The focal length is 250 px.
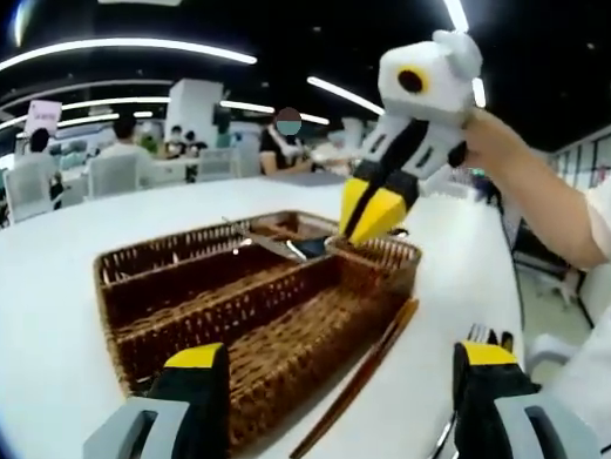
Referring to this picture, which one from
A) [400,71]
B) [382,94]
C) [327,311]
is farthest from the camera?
[327,311]

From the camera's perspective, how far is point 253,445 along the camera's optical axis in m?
0.107

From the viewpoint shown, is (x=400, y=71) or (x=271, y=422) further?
(x=400, y=71)

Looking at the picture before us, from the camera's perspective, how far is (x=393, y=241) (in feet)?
1.120

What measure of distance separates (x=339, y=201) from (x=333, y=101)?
4.201 metres

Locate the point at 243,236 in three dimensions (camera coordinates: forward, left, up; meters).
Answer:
(0.384, 0.098, -0.010)

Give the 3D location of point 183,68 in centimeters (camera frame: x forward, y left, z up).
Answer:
(319.2, 214.0, 273.1)

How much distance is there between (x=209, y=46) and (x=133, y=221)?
3729mm

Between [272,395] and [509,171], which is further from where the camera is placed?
[509,171]

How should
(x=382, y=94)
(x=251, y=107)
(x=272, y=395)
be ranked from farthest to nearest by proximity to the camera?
(x=251, y=107), (x=382, y=94), (x=272, y=395)

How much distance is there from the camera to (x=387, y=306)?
0.230 m

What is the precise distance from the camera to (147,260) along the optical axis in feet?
0.889

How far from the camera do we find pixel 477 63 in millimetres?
129

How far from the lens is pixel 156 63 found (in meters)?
2.936

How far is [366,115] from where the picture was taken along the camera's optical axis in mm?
4378

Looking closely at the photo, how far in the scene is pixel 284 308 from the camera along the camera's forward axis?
239mm

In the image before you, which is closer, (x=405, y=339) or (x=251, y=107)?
(x=405, y=339)

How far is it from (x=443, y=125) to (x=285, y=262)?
0.261 meters

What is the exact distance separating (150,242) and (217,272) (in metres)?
0.104

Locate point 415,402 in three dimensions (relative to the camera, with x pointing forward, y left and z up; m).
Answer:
(0.139, -0.080, -0.129)

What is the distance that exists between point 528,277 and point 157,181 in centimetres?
397.1

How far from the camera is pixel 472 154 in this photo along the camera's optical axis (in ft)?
0.657

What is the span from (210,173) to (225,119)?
1263 mm
